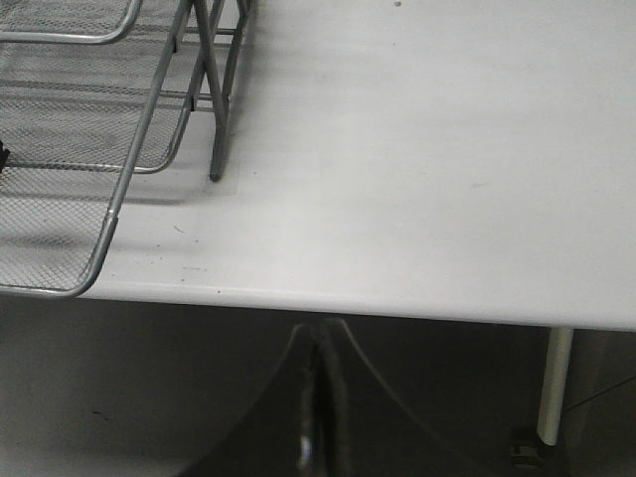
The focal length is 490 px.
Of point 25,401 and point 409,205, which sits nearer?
point 409,205

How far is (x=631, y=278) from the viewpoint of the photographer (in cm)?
39.8

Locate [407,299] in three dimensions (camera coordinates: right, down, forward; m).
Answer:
(0.074, 0.058, 0.391)

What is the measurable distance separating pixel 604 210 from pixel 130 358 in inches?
33.08

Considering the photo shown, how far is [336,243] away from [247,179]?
106 millimetres

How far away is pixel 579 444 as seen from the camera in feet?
2.84

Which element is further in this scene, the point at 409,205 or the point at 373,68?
the point at 373,68

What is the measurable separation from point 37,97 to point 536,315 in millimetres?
503

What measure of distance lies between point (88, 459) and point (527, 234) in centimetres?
95.4

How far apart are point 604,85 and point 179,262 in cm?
46.1

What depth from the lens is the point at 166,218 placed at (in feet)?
1.42

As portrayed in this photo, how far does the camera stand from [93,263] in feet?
0.95

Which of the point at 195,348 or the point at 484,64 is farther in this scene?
the point at 195,348

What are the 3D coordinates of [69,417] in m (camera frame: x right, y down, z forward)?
(-0.499, 0.387, 1.002)

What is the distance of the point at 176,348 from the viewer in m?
0.92

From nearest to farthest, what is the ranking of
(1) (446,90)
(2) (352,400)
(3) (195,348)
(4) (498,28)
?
(2) (352,400), (1) (446,90), (4) (498,28), (3) (195,348)

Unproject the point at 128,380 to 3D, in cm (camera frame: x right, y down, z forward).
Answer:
(-36.9, 30.3, 97.7)

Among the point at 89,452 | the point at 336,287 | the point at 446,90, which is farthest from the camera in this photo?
the point at 89,452

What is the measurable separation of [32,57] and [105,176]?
0.607 feet

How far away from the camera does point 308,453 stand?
6.5 centimetres

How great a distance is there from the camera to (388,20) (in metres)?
0.57

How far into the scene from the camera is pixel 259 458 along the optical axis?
0.06 metres

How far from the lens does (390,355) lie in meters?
0.88
